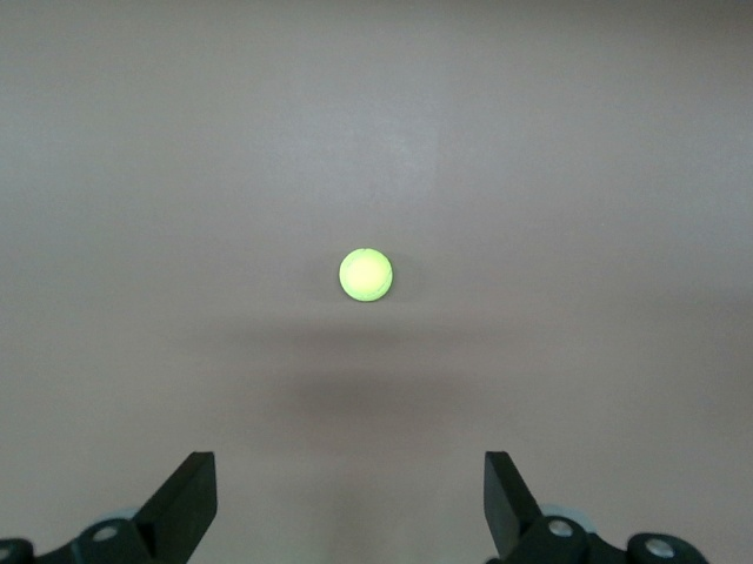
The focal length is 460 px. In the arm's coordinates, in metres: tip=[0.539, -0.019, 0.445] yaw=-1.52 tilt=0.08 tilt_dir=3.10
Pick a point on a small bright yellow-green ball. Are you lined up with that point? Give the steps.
Small bright yellow-green ball: at (365, 274)
Going straight down, the gripper lands at: (374, 283)
Error right in the picture ≈ -0.009 m
Error up in the picture ≈ 0.010 m
Picture right, in the arm's axes = (cos(yaw), sin(yaw)) = (cos(-1.52), sin(-1.52)) = (0.051, -0.999)
Picture up, in the arm's axes = (-sin(yaw), cos(yaw)) = (0.999, 0.051)
Move = error right × picture right + error up × picture up = -0.009 × (0.051, -0.999) + 0.010 × (0.999, 0.051) = (0.010, 0.010) m
Goal = tip + move = (0.539, -0.019) + (0.010, 0.010) = (0.549, -0.009) m
Length of the move = √(0.010² + 0.010²) = 0.014 m
Lined up (within 0.02 m)? 0.014 < 0.02, so yes
